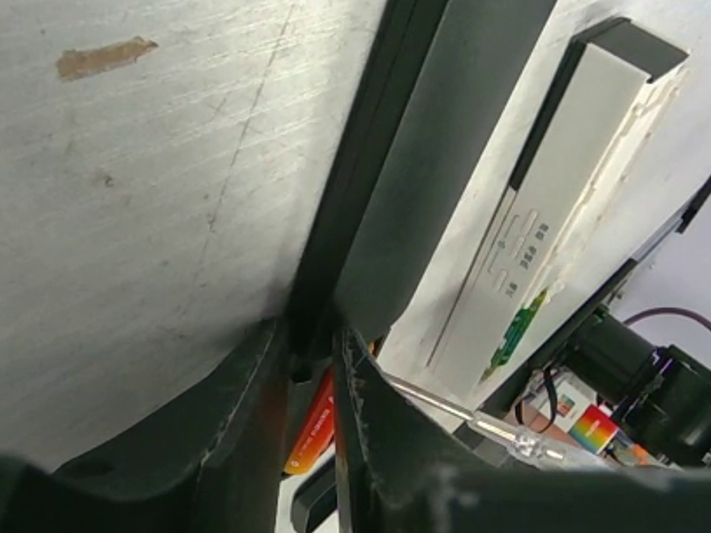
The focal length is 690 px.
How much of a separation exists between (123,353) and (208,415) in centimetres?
2.9

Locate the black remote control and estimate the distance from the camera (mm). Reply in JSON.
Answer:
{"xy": [456, 96], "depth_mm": 123}

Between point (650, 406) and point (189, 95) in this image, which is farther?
point (650, 406)

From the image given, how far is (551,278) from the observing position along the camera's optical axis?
23.9 cm

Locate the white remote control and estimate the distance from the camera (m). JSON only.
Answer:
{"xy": [570, 163], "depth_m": 0.196}

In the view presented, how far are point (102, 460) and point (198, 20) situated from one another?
5.2 centimetres

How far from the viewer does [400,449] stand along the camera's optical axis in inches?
3.19

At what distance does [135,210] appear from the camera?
0.307 ft

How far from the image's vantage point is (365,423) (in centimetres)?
9.0

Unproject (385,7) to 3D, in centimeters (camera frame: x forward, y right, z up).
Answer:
(10.9, 0.5, 4.1)

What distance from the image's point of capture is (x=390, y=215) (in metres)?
0.134

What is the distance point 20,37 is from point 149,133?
0.075 feet

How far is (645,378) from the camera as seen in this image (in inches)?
22.55

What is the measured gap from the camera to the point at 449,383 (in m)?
0.277

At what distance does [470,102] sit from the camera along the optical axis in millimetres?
129

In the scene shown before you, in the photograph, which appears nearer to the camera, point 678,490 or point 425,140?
point 678,490

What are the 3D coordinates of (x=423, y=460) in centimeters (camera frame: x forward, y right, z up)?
(7.8, 0.8, -2.2)

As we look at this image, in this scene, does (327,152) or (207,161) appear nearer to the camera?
(207,161)

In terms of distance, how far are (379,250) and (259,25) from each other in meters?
0.061
